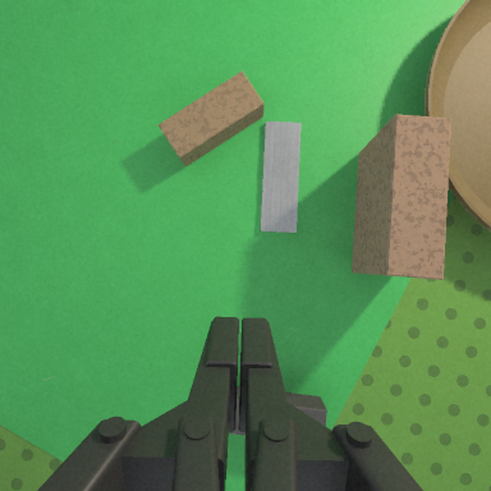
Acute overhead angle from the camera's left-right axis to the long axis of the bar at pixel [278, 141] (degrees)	87°
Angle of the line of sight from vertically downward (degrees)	3°
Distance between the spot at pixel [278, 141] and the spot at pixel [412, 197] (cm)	11.2 cm
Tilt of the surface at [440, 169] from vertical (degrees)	90°
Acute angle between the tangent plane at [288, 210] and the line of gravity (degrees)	90°
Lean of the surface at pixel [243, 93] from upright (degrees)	90°
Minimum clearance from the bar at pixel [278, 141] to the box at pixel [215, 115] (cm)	0.5 cm
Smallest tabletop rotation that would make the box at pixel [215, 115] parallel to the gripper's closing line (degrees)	35°
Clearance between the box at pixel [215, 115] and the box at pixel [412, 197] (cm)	7.9 cm
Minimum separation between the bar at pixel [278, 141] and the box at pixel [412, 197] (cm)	4.4 cm
